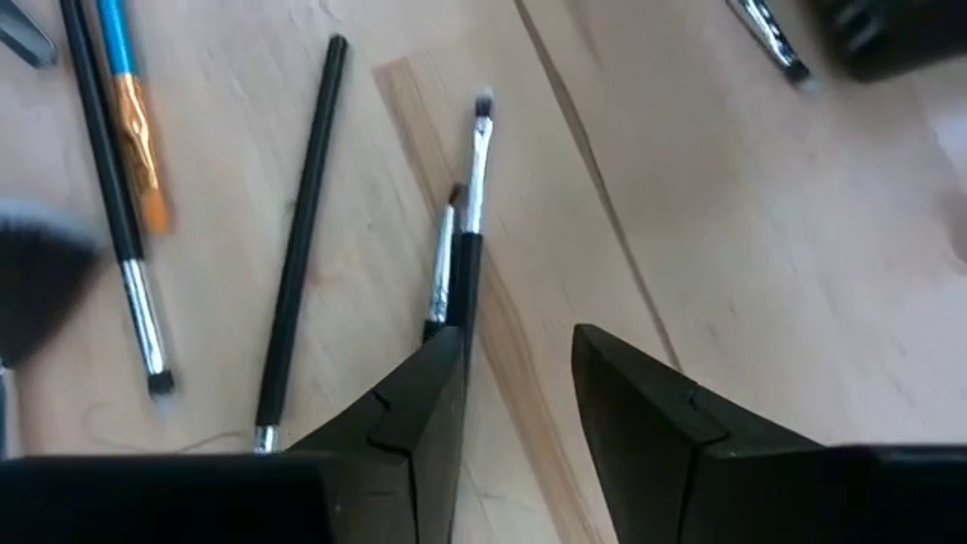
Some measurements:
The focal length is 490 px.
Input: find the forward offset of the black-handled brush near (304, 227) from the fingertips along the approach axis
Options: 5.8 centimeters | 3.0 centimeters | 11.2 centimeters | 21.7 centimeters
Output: 3.0 centimeters
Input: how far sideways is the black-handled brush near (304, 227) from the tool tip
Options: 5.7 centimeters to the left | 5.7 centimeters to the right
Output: 5.7 centimeters to the left
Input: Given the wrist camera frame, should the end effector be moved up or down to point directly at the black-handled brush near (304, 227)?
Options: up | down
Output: up
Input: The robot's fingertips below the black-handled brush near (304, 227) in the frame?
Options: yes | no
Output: yes
